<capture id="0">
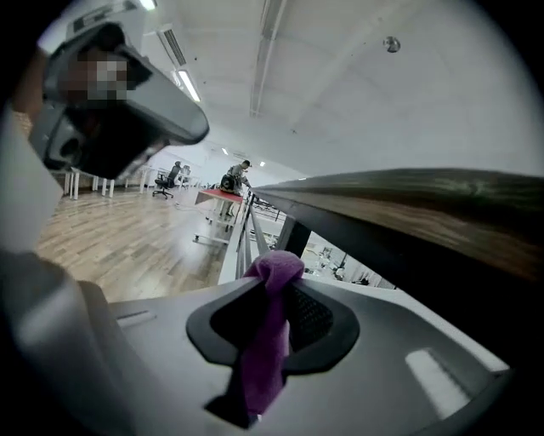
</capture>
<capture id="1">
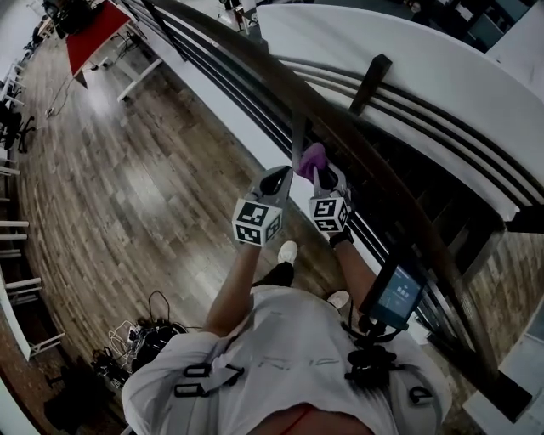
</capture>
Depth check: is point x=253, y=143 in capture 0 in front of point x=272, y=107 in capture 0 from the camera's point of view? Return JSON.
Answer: {"value": false}
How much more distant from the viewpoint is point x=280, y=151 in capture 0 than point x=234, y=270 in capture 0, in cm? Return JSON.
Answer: {"value_cm": 283}
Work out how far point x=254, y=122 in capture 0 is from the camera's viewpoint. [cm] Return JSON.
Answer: {"value_cm": 357}
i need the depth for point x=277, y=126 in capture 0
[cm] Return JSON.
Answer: {"value_cm": 366}
